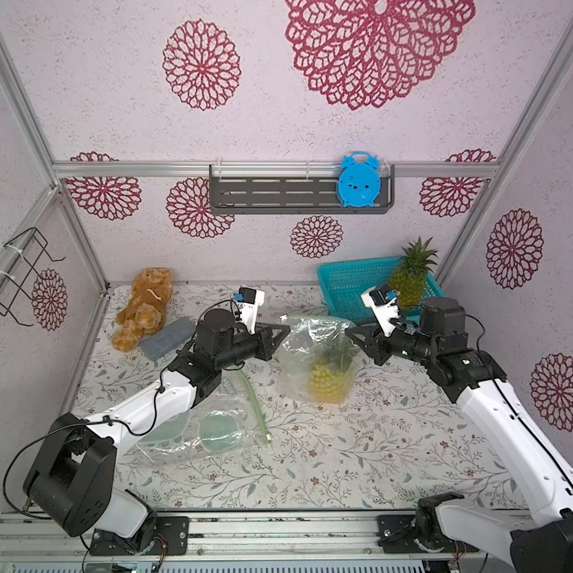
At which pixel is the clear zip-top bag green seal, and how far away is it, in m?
(234, 419), 0.918 m
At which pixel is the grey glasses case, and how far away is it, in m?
(159, 344), 1.038 m
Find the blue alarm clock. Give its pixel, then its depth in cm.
(359, 180), 90.4 cm
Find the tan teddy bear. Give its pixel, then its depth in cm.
(143, 315), 94.6 cm
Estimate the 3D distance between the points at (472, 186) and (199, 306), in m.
0.887
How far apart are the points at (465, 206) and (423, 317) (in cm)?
66.4
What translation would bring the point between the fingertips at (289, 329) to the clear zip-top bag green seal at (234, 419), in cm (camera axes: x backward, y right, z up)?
-13.5, -12.9, -23.6
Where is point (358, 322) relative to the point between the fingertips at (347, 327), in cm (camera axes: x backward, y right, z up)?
1.3, 2.0, 1.1
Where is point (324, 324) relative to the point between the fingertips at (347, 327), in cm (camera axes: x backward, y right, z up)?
-0.7, -4.8, 0.7
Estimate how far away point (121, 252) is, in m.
1.166
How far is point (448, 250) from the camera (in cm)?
117.9
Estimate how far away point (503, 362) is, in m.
0.980
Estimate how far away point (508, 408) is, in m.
0.482
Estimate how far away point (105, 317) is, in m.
1.161
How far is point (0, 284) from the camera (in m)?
0.736
